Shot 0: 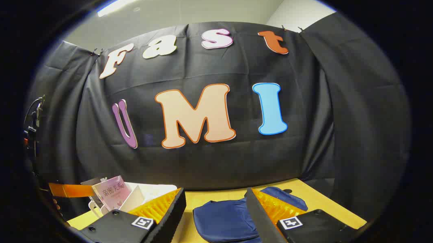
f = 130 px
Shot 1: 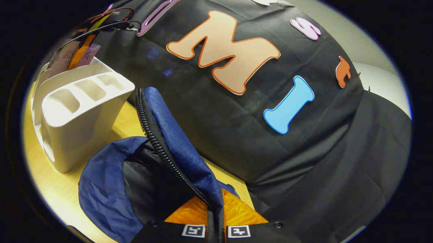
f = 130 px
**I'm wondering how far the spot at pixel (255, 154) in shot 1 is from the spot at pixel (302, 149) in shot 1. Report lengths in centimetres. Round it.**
From the spot at pixel (302, 149) in shot 1 to the spot at pixel (255, 154) in shot 1 it is 27 cm.

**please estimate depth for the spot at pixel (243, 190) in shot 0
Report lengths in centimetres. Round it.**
The spot at pixel (243, 190) in shot 0 sits 59 cm from the camera.

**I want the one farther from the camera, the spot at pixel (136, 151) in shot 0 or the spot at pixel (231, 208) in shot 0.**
Between the spot at pixel (136, 151) in shot 0 and the spot at pixel (231, 208) in shot 0, the greater distance from the camera belongs to the spot at pixel (136, 151) in shot 0.

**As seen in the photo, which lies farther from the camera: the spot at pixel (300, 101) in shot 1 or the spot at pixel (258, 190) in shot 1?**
Seen from the camera, of the spot at pixel (300, 101) in shot 1 and the spot at pixel (258, 190) in shot 1 the further one is the spot at pixel (258, 190) in shot 1.

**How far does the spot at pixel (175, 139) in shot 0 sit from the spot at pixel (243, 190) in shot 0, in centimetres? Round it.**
Between the spot at pixel (243, 190) in shot 0 and the spot at pixel (175, 139) in shot 0, the distance is 47 cm.

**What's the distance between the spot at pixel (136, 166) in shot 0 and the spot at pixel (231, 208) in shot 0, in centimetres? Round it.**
The spot at pixel (231, 208) in shot 0 lies at a distance from the spot at pixel (136, 166) in shot 0 of about 59 cm.

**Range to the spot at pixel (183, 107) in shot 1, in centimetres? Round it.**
The range from the camera to the spot at pixel (183, 107) in shot 1 is 50 cm.

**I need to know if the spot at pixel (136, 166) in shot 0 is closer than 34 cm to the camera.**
no

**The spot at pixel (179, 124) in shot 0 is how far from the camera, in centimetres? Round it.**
The distance between the lens and the spot at pixel (179, 124) in shot 0 is 62 cm.

